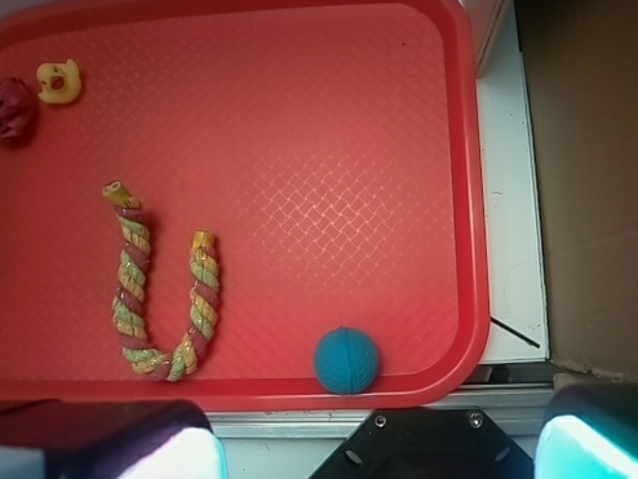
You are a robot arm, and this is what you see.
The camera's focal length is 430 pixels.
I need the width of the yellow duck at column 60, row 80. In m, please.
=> 0.029 meters
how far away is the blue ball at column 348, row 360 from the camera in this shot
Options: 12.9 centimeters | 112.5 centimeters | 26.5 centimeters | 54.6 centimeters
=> 26.5 centimeters
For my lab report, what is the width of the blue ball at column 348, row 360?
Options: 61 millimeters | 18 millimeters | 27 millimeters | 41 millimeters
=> 41 millimeters
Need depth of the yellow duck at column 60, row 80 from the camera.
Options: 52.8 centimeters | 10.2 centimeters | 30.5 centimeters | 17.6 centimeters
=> 30.5 centimeters
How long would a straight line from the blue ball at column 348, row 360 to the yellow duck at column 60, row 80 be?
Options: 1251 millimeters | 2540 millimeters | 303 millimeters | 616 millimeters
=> 303 millimeters
